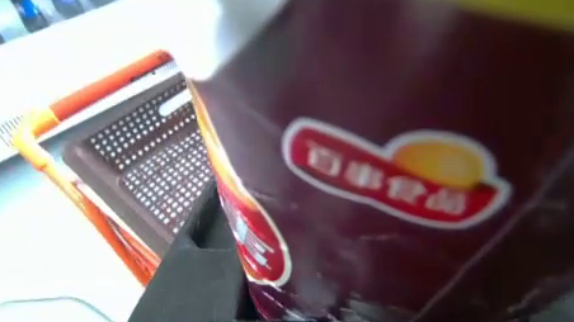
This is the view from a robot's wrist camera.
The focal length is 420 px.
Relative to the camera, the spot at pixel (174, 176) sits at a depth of 0.584 m.
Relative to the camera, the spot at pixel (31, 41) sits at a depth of 1.445 m.
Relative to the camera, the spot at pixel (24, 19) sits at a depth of 1.458 m.
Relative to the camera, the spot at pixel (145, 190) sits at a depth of 0.578 m.
